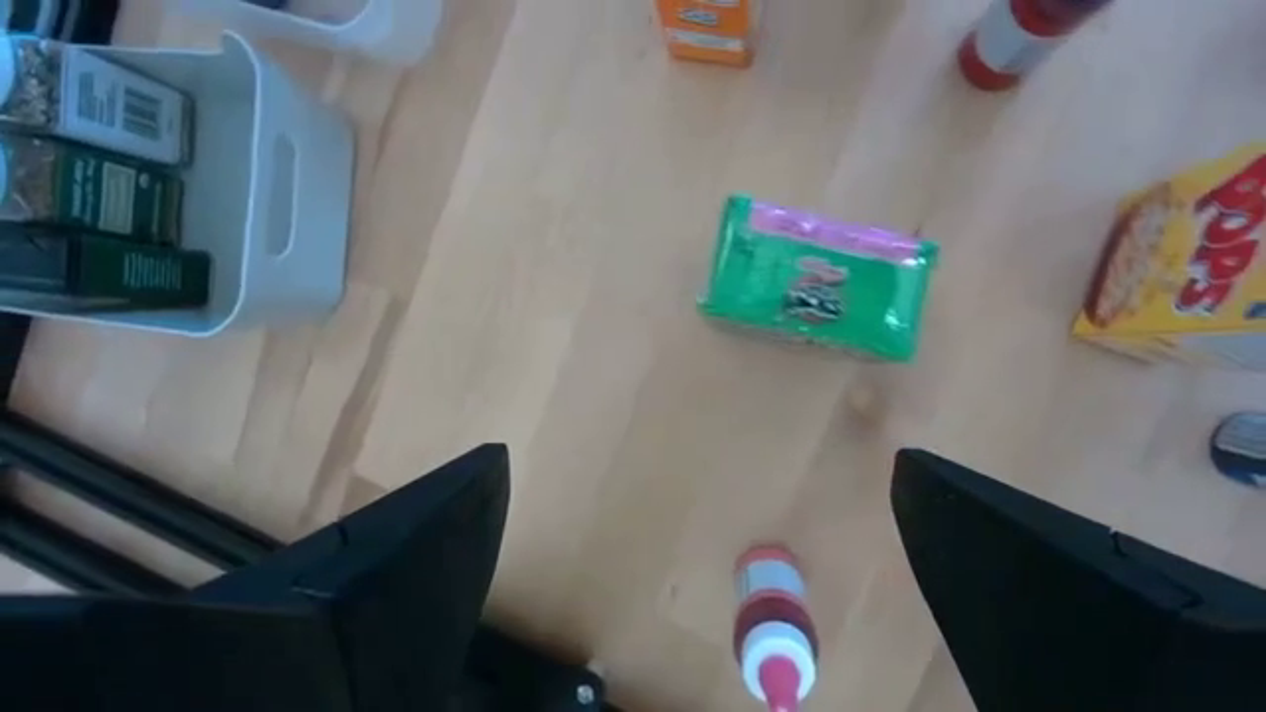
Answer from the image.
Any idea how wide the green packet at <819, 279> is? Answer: 3.8 cm.
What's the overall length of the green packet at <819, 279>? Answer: 6.7 cm.
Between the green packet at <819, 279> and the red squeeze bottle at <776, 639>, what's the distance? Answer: 13.7 cm.
